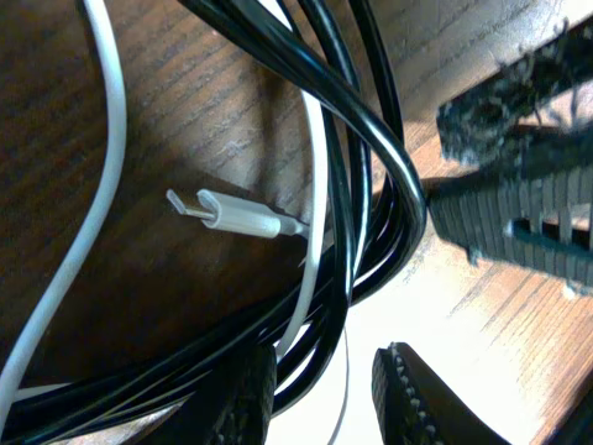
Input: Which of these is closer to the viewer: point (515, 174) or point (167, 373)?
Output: Point (515, 174) is in front.
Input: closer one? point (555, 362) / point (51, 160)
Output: Pretty sure it's point (51, 160).
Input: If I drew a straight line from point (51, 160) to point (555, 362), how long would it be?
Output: It comes to 226mm.
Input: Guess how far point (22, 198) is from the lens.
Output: It's 74mm away.
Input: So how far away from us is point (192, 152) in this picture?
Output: Depth: 85mm.
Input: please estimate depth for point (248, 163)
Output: 91mm.
